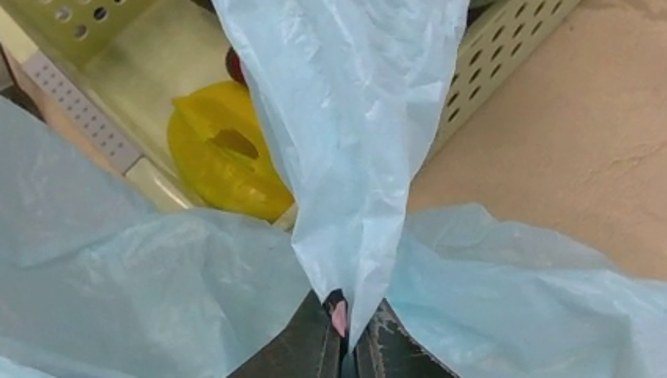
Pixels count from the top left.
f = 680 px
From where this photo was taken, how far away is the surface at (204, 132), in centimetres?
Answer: 29.8
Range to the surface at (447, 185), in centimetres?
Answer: 32.0
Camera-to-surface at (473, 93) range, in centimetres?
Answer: 30.5
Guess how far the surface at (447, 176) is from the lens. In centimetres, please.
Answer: 32.1
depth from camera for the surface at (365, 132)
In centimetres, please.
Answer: 12.1
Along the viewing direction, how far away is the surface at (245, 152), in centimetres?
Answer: 29.2
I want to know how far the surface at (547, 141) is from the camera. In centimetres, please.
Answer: 31.8
